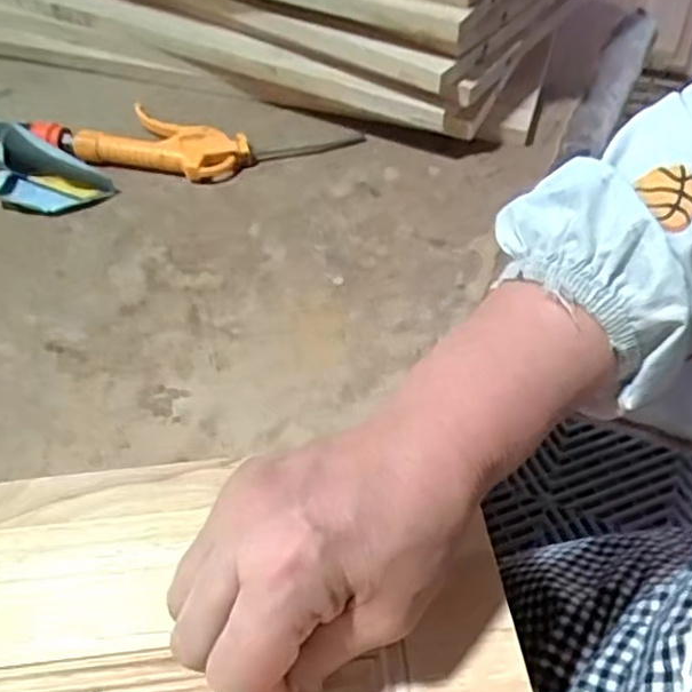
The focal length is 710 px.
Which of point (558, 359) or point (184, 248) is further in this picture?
point (184, 248)

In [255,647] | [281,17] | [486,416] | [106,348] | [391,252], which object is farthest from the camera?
[281,17]

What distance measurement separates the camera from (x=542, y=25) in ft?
1.95

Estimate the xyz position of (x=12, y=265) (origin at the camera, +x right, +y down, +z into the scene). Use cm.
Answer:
(-22.9, -5.5, 48.7)

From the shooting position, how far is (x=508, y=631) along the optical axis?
0.980 feet

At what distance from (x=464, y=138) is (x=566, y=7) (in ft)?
0.59

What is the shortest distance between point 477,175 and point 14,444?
0.37 m

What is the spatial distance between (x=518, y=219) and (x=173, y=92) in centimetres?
44.6

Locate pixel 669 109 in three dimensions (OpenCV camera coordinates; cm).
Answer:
(14.0, -10.2, 30.7)

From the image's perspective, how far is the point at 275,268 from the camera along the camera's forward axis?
48.1cm

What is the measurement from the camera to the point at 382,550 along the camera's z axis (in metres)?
0.24

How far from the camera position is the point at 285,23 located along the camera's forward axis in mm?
574

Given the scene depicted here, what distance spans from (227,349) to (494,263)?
0.618 ft

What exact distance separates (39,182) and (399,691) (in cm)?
45.0

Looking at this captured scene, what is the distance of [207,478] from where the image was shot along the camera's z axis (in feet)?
1.16

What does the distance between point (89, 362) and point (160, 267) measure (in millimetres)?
89

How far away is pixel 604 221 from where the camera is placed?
277mm

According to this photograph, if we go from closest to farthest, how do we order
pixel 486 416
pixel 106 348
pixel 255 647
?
pixel 255 647
pixel 486 416
pixel 106 348

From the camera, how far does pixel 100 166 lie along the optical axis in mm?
557

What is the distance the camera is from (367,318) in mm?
447

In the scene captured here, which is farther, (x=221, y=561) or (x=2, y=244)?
(x=2, y=244)

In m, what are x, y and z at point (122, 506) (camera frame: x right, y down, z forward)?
(-0.108, 0.078, 0.345)
